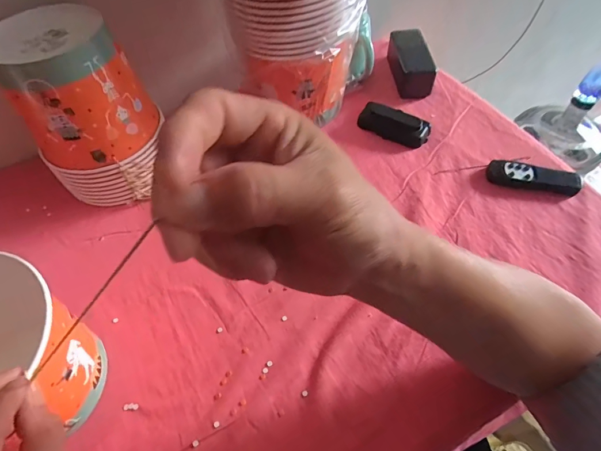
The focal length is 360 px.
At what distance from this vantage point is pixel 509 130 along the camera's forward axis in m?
0.562

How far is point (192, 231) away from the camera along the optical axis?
13.7 cm

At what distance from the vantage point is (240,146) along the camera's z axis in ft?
0.546

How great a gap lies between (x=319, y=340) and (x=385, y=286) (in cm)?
20.3

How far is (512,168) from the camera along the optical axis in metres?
0.500

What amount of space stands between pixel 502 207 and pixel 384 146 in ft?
0.596

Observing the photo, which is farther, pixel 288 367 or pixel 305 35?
pixel 305 35

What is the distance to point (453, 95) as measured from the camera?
610mm

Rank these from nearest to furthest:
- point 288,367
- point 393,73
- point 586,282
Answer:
1. point 288,367
2. point 586,282
3. point 393,73

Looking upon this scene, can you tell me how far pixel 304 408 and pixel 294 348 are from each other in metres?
0.058

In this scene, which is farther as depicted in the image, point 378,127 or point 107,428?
point 378,127

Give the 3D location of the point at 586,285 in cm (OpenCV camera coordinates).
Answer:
(33.0, 6.9, 41.9)

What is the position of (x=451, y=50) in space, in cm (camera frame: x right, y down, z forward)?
(35.7, -41.6, 86.0)

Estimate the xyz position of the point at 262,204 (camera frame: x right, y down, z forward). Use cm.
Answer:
(-1.4, -0.8, 13.6)

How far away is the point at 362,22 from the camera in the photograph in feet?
1.891

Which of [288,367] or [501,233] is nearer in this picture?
[288,367]

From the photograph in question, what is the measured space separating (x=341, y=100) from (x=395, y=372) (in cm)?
40.4

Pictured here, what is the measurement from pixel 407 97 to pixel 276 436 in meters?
0.540

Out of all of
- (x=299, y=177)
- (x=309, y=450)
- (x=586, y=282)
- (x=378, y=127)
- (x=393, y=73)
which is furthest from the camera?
(x=393, y=73)

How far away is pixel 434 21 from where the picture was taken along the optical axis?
0.865 metres

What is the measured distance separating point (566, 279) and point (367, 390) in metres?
0.275

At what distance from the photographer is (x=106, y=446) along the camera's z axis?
34.3 centimetres

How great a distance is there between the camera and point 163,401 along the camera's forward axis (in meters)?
0.363
